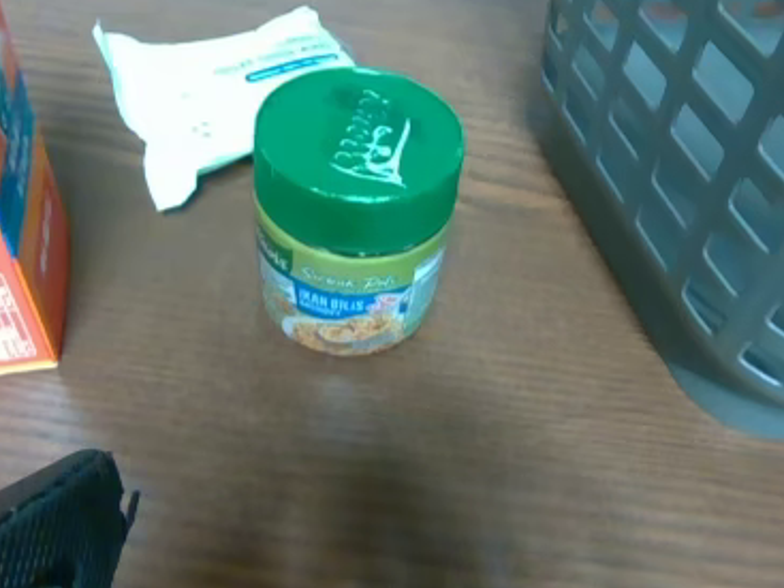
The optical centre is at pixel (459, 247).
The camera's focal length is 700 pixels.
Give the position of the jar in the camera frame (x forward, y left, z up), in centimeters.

(19.9, 3.1, 0.9)

